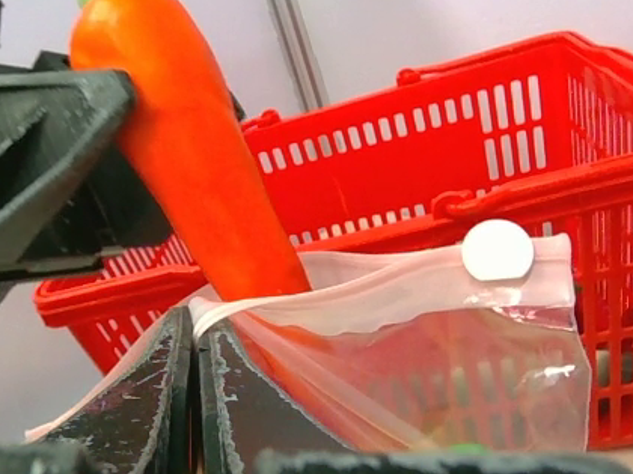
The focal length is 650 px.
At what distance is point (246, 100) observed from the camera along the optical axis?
933 millimetres

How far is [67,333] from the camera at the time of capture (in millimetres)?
793

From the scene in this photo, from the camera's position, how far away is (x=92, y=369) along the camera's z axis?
0.822 metres

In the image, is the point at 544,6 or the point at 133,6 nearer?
the point at 133,6

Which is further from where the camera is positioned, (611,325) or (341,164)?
(341,164)

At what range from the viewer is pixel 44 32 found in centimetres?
72.2

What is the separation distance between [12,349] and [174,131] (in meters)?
0.671

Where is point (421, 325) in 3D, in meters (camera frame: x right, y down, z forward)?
(0.023, 0.021, 0.157)

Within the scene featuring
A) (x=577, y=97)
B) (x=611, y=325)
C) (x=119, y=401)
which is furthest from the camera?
(x=577, y=97)

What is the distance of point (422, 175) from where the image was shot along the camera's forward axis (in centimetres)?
69.4

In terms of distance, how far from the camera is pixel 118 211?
0.807 feet

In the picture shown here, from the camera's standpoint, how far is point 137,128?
7.30 inches

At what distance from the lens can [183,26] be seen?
7.54 inches

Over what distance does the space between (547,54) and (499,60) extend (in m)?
0.041

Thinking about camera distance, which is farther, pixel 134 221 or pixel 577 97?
pixel 577 97

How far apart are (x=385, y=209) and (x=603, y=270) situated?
30.9cm

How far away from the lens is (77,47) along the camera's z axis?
18.7 cm

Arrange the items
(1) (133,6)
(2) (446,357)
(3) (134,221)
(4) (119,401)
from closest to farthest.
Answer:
(4) (119,401) < (2) (446,357) < (1) (133,6) < (3) (134,221)

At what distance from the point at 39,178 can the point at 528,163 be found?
22.81 inches

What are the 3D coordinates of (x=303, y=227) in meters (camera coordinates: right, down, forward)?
(-0.017, -0.010, 0.724)

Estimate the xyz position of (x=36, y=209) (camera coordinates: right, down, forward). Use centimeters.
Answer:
(-8.7, -0.8, 19.2)
